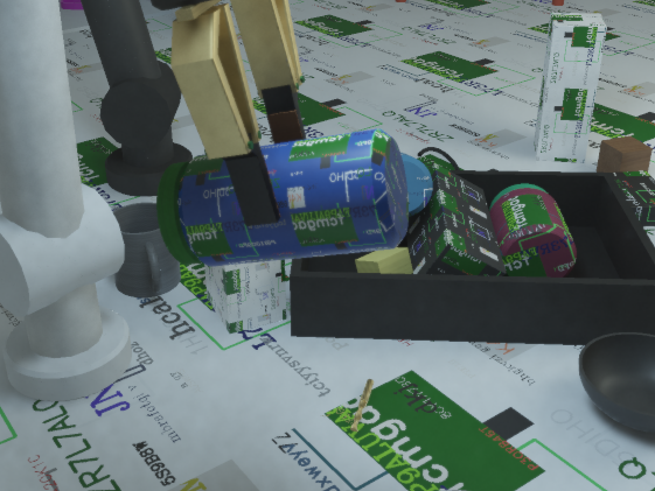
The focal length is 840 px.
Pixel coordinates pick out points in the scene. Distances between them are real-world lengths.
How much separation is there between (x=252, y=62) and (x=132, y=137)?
650mm

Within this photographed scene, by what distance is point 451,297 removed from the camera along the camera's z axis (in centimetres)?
85.4

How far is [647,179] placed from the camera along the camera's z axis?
1.15 metres

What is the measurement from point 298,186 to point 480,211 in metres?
0.54

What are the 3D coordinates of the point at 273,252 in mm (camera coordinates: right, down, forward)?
(-32, 4, 503)

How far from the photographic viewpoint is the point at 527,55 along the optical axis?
67.66 inches

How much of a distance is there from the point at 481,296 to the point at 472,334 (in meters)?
0.05

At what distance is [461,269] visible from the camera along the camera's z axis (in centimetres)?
87.7

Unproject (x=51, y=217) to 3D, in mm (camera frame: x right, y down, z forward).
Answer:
(-241, -24, 721)

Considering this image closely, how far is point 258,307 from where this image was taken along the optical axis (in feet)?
2.91

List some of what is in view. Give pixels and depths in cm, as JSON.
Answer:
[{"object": "block", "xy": [385, 261], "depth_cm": 89.0}, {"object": "mug", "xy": [144, 253], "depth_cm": 91.9}, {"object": "jar", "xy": [311, 198], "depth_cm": 47.7}, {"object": "box", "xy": [453, 230], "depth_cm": 89.5}]

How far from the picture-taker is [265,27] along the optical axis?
1.659ft

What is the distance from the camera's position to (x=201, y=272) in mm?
996

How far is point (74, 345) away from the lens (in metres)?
0.79
